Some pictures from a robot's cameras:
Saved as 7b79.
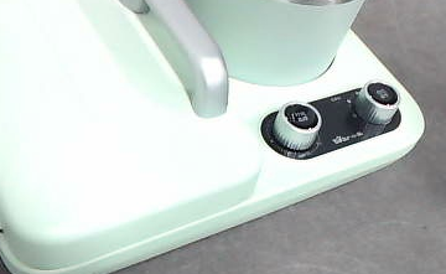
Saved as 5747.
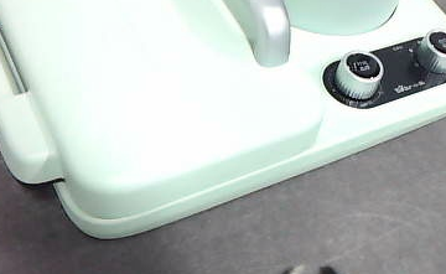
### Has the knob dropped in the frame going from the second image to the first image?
yes

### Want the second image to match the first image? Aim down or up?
up

